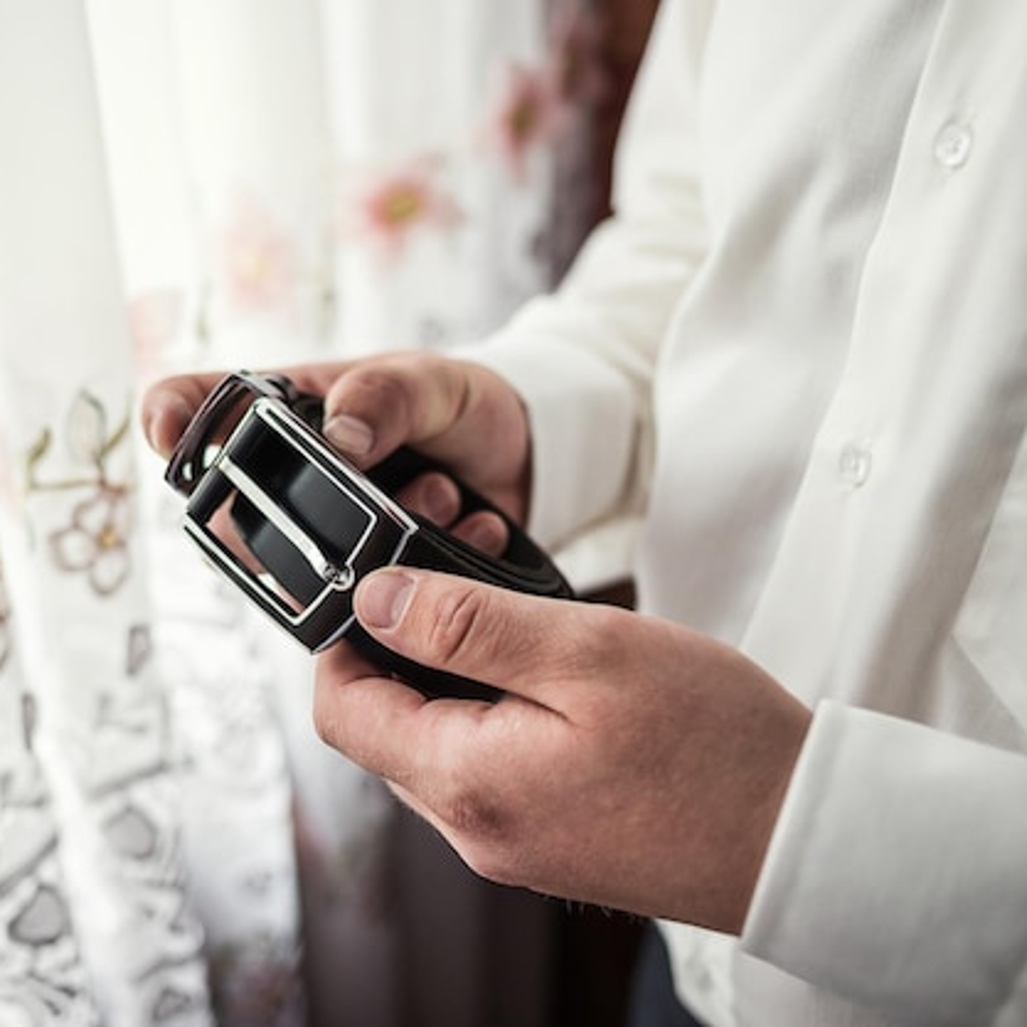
Physically, the metal belt buckle at [291, 520] is about 6.0 cm in length.
The physical width of the metal belt buckle at [291, 520] comes out to 4.2 cm.
From where the picture was taken, the metal belt buckle at [291, 520] is about 39.6 cm away.
